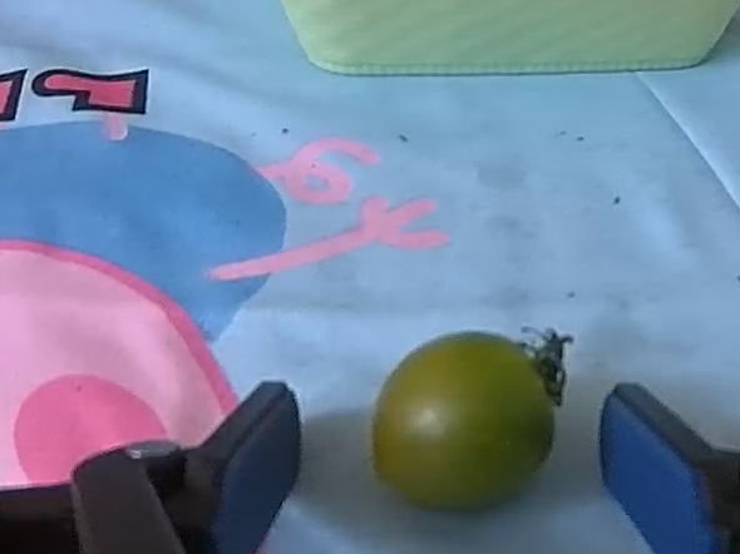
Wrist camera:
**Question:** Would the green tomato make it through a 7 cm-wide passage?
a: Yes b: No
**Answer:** a: Yes

